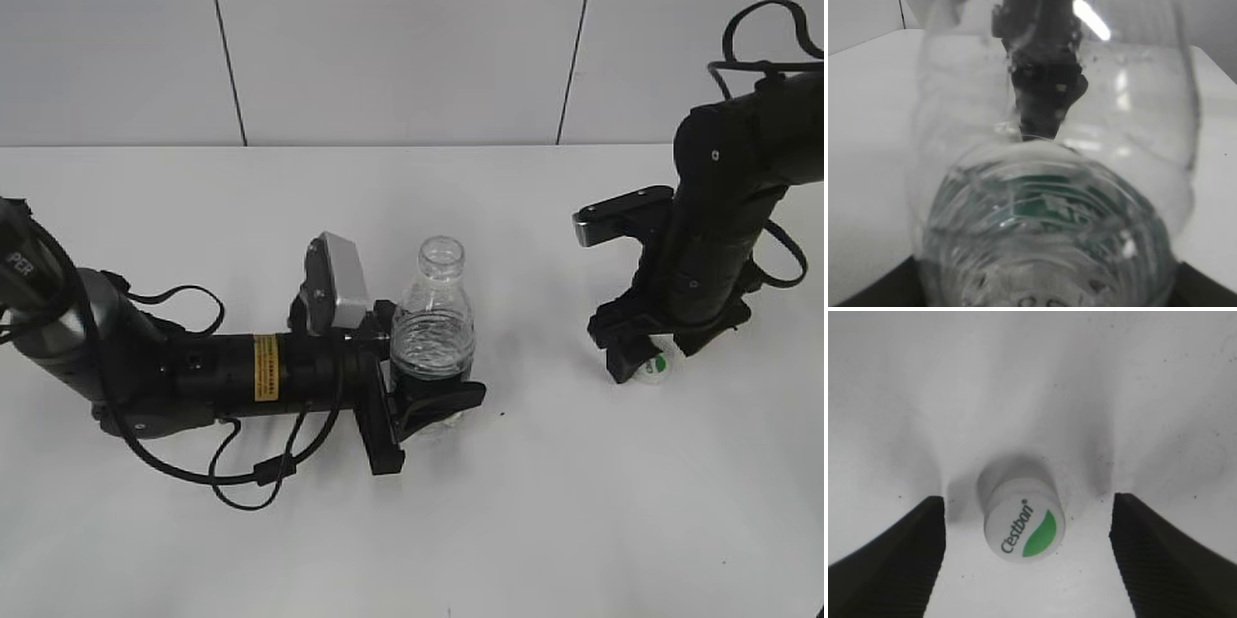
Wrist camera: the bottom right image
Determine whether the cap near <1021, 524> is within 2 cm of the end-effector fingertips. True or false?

True

